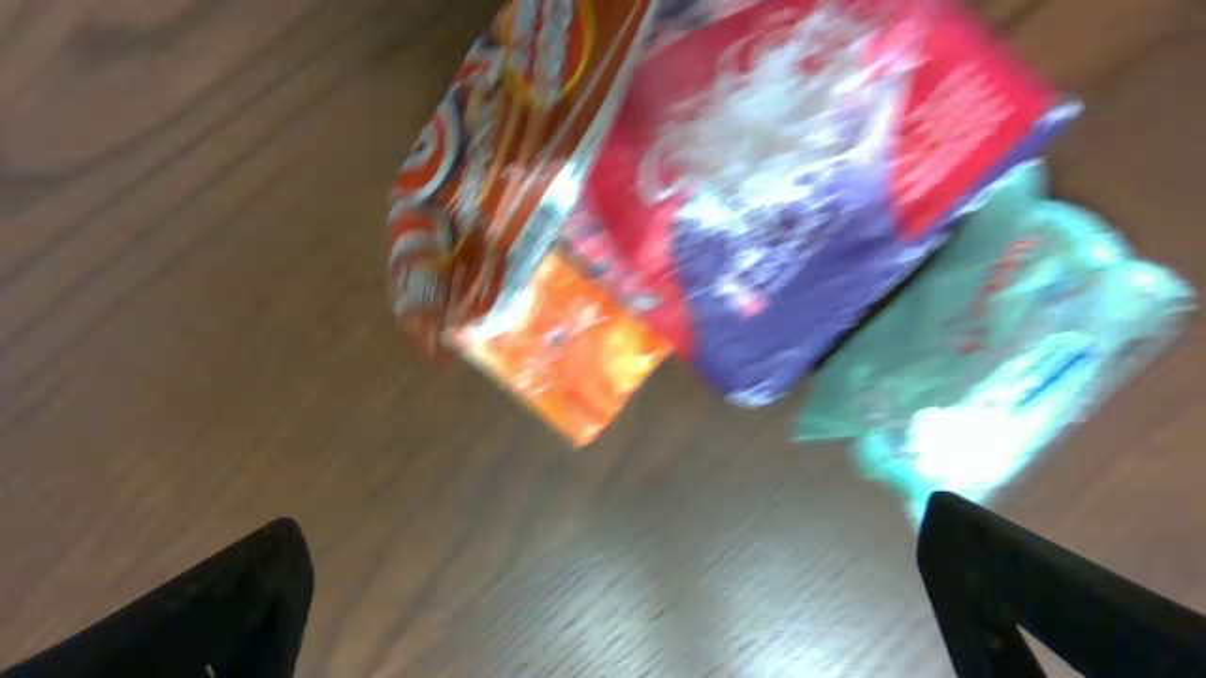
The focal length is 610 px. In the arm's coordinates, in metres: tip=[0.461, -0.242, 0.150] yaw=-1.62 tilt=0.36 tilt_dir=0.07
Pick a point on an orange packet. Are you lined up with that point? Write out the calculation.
Orange packet: at (575, 355)
Going straight down, the gripper lands at: (615, 407)
Error right in the image ≈ -0.014 m
Error up in the image ≈ 0.019 m
Image right, in the arm's axes = (cos(yaw), sin(yaw)) = (cos(-1.62), sin(-1.62)) = (-0.049, -0.999)
Image up, in the arm's axes = (-sin(yaw), cos(yaw)) = (0.999, -0.049)
Move = error right × image right + error up × image up = -0.014 × (-0.049, -0.999) + 0.019 × (0.999, -0.049) = (0.020, 0.013) m
Target = tip + move = (0.461, -0.242) + (0.020, 0.013) = (0.481, -0.229) m
Distance to move = √(0.020² + 0.013²) = 0.024 m
Lined up (within 0.02 m)? 0.024 ≥ 0.02, so no
